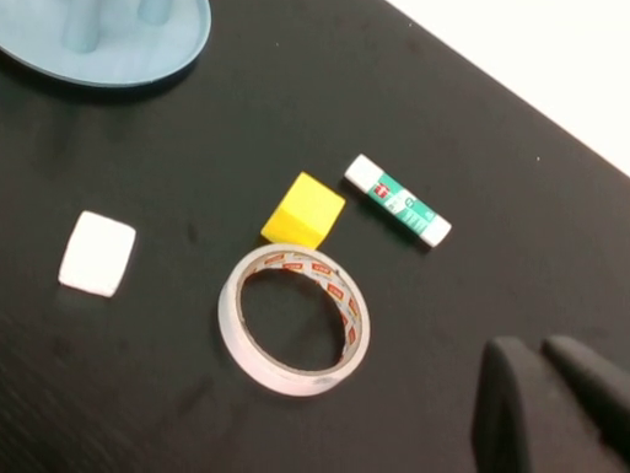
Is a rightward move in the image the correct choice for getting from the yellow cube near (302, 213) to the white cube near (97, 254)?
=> no
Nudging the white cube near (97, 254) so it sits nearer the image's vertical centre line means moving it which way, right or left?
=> right
